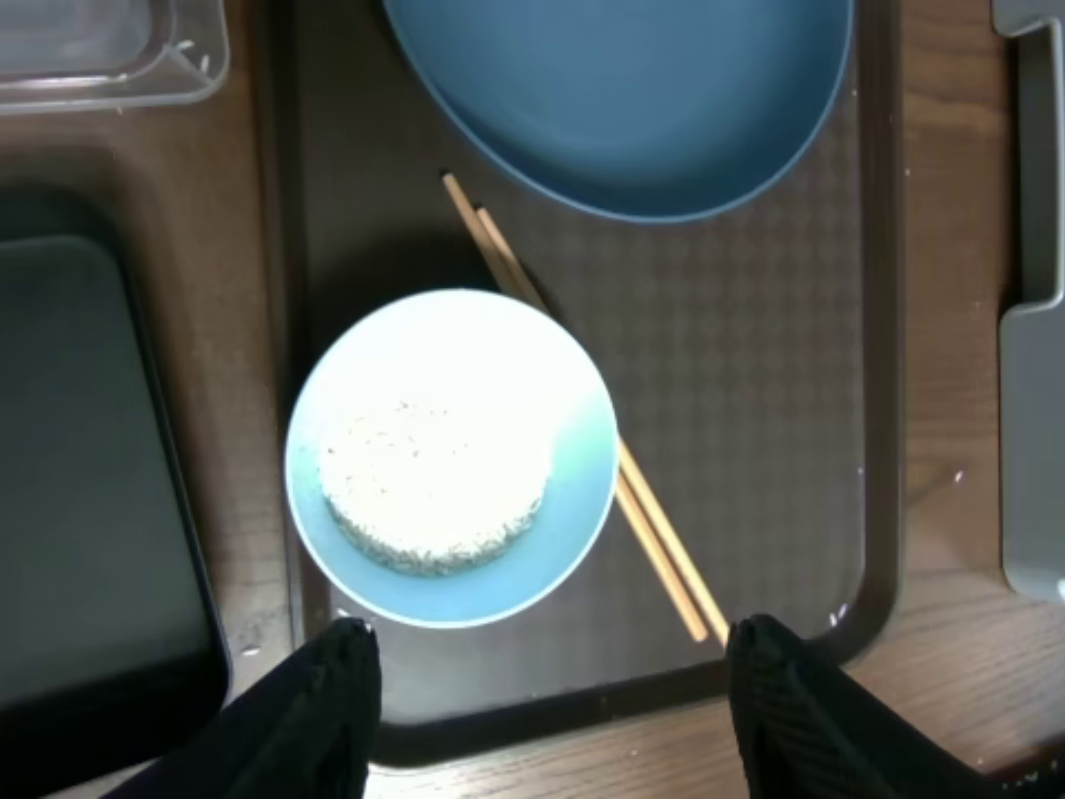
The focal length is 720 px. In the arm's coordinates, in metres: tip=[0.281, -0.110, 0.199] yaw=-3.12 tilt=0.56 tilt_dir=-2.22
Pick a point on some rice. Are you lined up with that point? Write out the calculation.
Rice: at (435, 469)
Spot straight below the gripper: (357, 474)
Offset right in the picture ~ 0.031 m
Offset up in the picture ~ 0.001 m
Picture right, in the arm's axes = (cos(yaw), sin(yaw)) = (cos(-3.12), sin(-3.12)) = (-1.000, -0.022)
Picture up, in the arm's axes = (-sin(yaw), cos(yaw)) = (0.022, -1.000)
Move = offset right * picture right + offset up * picture up = 0.031 * (-1.000, -0.022) + 0.001 * (0.022, -1.000) = (-0.031, -0.002) m
New position = tip + move = (0.281, -0.110) + (-0.031, -0.002) = (0.250, -0.112) m
Distance to move = sqrt((-0.031)**2 + (-0.002)**2) = 0.031 m
Lined up (within 0.02 m)? 0.031 >= 0.02, so no
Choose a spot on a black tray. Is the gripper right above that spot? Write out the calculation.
Black tray: at (32, 664)
Spot straight below the gripper: (357, 474)
Offset right in the picture ~ -0.110 m
Offset up in the picture ~ -0.066 m
Picture right, in the arm's axes = (cos(yaw), sin(yaw)) = (cos(-3.12), sin(-3.12)) = (-1.000, -0.022)
Picture up, in the arm's axes = (-sin(yaw), cos(yaw)) = (0.022, -1.000)
Move = offset right * picture right + offset up * picture up = -0.110 * (-1.000, -0.022) + (-0.066) * (0.022, -1.000) = (0.109, 0.068) m
New position = tip + move = (0.281, -0.110) + (0.109, 0.068) = (0.390, -0.042) m
Distance to move = sqrt(0.109**2 + 0.068**2) = 0.128 m
Lined up (within 0.02 m)? 0.128 >= 0.02, so no
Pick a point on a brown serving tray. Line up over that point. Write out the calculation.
Brown serving tray: at (731, 311)
Spot straight below the gripper: (357, 474)
Offset right in the picture ~ 0.175 m
Offset up in the picture ~ 0.071 m
Picture right, in the arm's axes = (cos(yaw), sin(yaw)) = (cos(-3.12), sin(-3.12)) = (-1.000, -0.022)
Picture up, in the arm's axes = (-sin(yaw), cos(yaw)) = (0.022, -1.000)
Move = offset right * picture right + offset up * picture up = 0.175 * (-1.000, -0.022) + 0.071 * (0.022, -1.000) = (-0.173, -0.075) m
New position = tip + move = (0.281, -0.110) + (-0.173, -0.075) = (0.108, -0.185) m
Distance to move = sqrt((-0.173)**2 + (-0.075)**2) = 0.189 m
Lined up already (within 0.02 m)? 0.189 >= 0.02, so no
